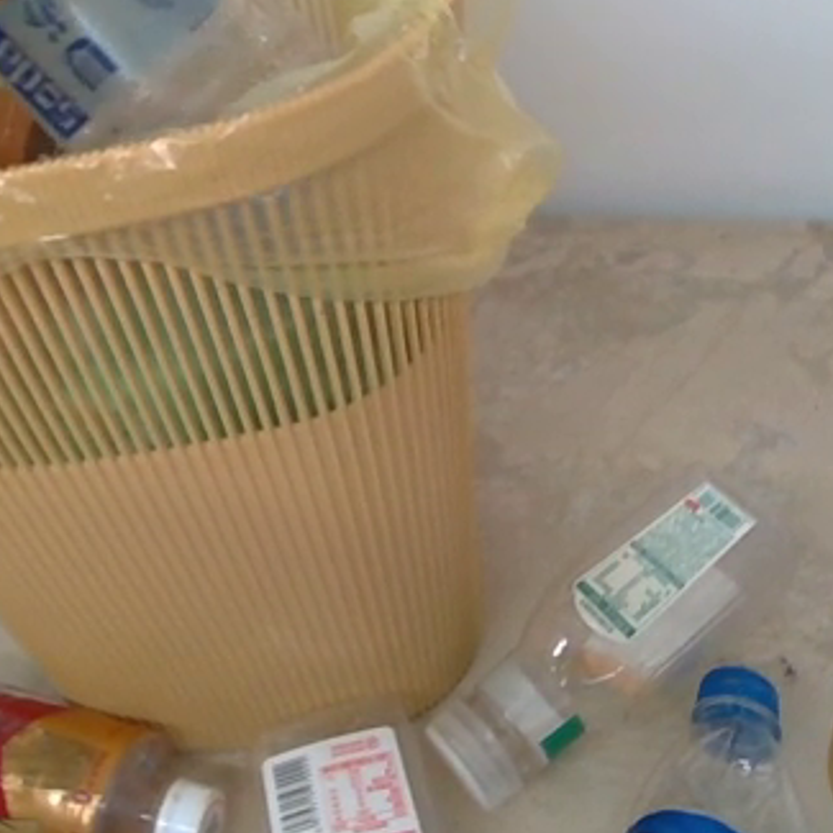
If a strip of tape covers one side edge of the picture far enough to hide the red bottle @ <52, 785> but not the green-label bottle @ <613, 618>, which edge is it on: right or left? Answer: left
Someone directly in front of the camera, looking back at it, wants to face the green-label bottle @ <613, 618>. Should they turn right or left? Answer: left
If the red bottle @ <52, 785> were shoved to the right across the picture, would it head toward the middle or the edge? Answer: the middle
